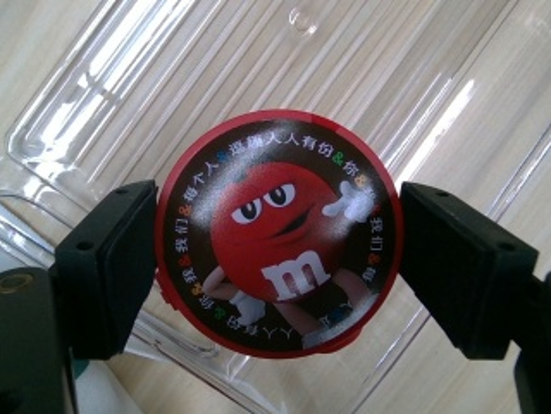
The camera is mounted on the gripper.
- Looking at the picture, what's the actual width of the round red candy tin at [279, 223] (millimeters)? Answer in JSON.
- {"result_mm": 58}
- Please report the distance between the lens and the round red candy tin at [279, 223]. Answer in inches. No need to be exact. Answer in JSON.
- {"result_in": 3}
